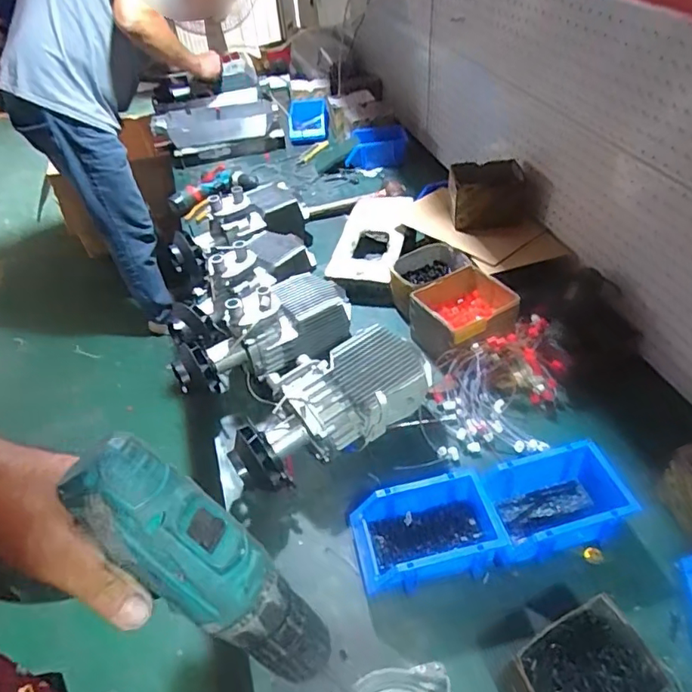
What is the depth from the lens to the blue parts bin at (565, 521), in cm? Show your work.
Opposite edges: (500, 522), (626, 485)
Actual size across the view: about 17.9 cm
Apparent size = sqrt((626 - 500)^2 + (522 - 485)^2) = 131 px
Focal length: about 530 px
Depth = focal length * actual size / apparent size = 530 * 17.9 / 131 = 72.4 cm
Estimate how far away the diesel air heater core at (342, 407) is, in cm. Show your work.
Opposite edges: (227, 455), (425, 357)
Actual size across the view: about 35.2 cm
Apparent size = sqrt((425 - 227)^2 + (455 - 357)^2) = 221 px
Depth = focal length * actual size / apparent size = 530 * 35.2 / 221 = 84.4 cm
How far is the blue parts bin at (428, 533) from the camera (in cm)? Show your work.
Opposite edges: (355, 548), (496, 514)
Actual size across the view: about 19.6 cm
Apparent size = sqrt((496 - 355)^2 + (548 - 514)^2) = 145 px
Depth = focal length * actual size / apparent size = 530 * 19.6 / 145 = 71.6 cm
